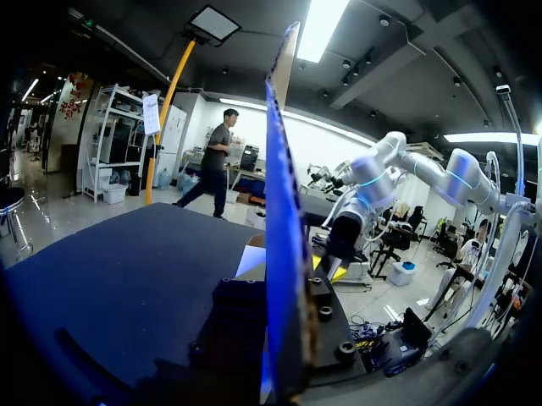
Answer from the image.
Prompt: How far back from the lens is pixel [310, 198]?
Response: 2.06 m

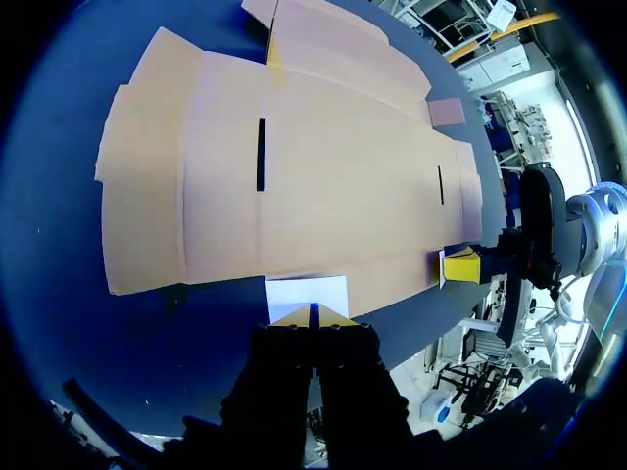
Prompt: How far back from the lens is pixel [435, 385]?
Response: 1.45 m

